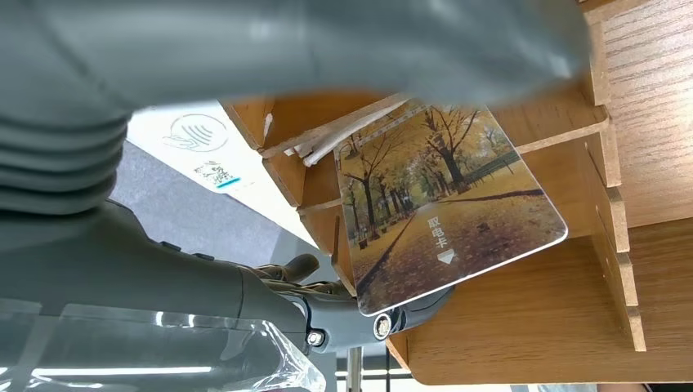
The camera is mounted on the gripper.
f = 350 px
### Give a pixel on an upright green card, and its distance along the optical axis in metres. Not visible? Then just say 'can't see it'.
can't see it

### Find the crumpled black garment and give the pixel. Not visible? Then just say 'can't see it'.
can't see it

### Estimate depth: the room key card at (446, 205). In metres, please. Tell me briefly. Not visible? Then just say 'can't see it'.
Its depth is about 0.092 meters.

